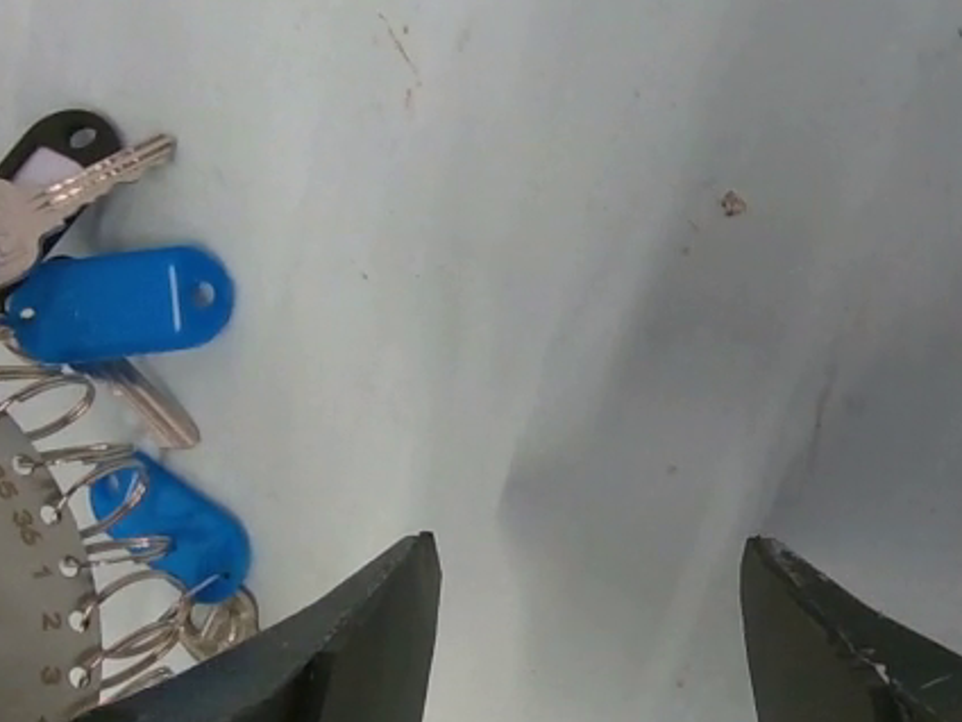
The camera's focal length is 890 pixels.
For the blue-tagged key at 94,309, the width is 21 millimeters.
The distance between the lens and the blue-tagged key at 94,309 is 183 millimeters.
End to end, the blue-tagged key at 94,309 spans about 46 millimeters.
